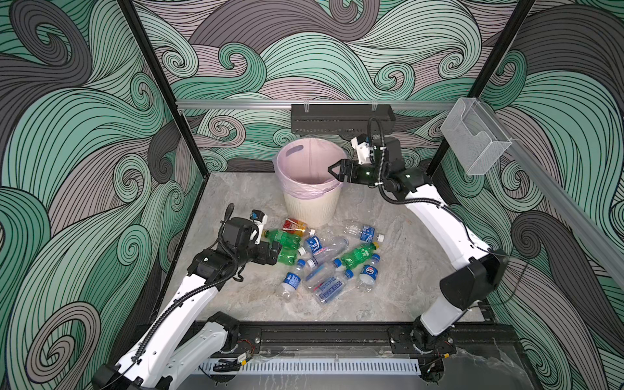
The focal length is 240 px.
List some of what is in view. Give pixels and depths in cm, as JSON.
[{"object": "Pepsi bottle blue cap", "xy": [369, 273], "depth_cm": 83.2}, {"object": "white slotted cable duct", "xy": [401, 366], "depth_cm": 70.7}, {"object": "black base rail", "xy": [469, 338], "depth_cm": 76.5}, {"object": "clear Ganten bottle white cap", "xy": [326, 245], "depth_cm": 92.3}, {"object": "cream ribbed waste bin", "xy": [322, 212], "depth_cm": 93.1}]
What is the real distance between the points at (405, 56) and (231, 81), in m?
0.656
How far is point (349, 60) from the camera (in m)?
0.855
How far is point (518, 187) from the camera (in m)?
0.761
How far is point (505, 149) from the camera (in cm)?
76.5
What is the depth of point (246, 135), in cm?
111.2
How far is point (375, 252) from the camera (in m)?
0.933
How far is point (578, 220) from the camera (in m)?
0.565
